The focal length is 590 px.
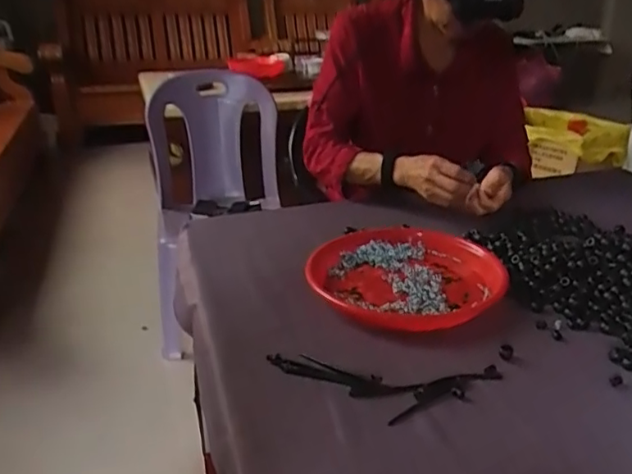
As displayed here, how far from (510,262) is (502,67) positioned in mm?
621

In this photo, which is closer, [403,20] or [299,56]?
[403,20]

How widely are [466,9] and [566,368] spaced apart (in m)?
0.576

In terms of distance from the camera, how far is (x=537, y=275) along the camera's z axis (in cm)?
73.8

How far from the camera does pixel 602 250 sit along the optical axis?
73.4 cm

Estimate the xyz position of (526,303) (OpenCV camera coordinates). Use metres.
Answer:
(0.251, 0.079, 0.692)

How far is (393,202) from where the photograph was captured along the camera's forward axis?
104.8 centimetres

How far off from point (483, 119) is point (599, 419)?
2.920 feet

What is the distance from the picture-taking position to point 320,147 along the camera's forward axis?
1039 mm

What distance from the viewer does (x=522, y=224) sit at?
0.890 meters

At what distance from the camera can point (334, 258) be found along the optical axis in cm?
80.5

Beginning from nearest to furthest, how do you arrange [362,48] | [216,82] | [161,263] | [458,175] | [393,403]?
[393,403] < [458,175] < [362,48] < [161,263] < [216,82]

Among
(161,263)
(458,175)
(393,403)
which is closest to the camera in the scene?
(393,403)

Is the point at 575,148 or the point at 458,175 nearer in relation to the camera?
the point at 458,175

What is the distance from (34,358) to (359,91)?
1156 mm

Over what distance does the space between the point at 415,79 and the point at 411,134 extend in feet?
0.330

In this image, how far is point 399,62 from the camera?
1.092m

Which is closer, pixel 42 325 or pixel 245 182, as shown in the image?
pixel 42 325

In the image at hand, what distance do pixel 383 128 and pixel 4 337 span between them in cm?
116.8

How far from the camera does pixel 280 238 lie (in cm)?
100.9

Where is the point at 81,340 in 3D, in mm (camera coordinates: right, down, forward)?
(-642, 284, 1636)

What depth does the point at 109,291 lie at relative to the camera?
1691mm

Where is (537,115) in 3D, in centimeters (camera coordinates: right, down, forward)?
(77.0, -42.3, 201.6)
